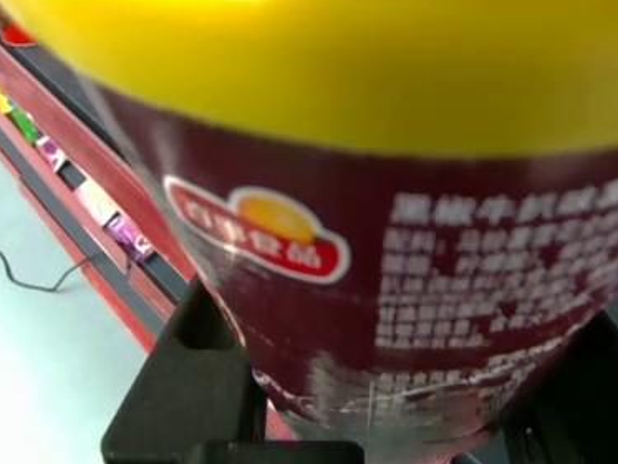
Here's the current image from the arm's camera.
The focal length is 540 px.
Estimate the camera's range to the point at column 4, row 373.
Approx. 4.5 ft.
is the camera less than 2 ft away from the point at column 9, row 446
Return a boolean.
False
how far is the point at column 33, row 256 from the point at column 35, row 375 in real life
Approx. 1.1 ft.
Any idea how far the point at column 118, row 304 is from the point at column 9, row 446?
Approx. 1.2 ft.
